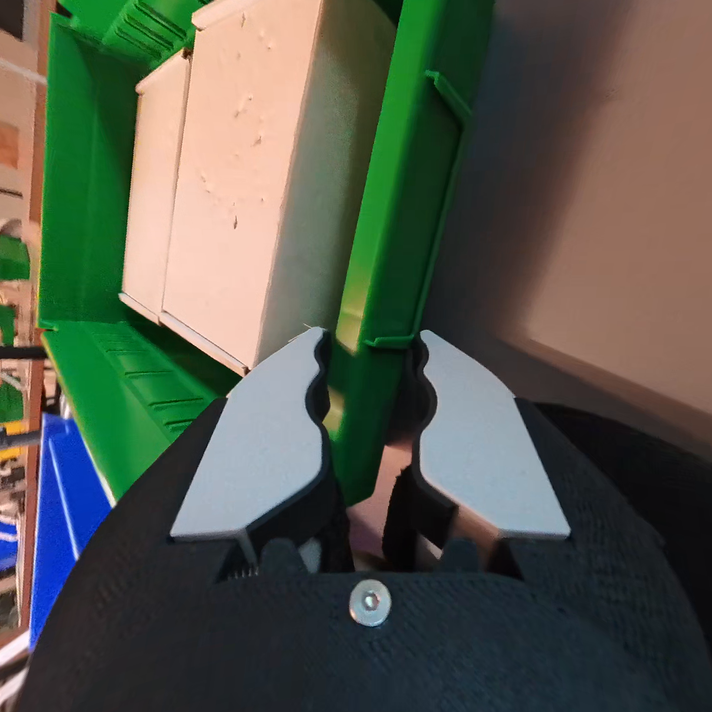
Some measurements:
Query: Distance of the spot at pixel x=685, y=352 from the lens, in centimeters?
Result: 9.2 centimeters
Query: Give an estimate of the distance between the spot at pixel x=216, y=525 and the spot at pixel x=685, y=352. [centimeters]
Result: 12.4 centimeters
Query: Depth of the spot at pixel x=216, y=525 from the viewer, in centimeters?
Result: 6.4 centimeters
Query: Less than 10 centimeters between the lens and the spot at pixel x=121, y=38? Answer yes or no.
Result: no
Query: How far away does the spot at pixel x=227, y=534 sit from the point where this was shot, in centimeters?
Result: 6.3 centimeters
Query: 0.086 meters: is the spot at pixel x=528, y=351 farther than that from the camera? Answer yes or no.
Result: yes
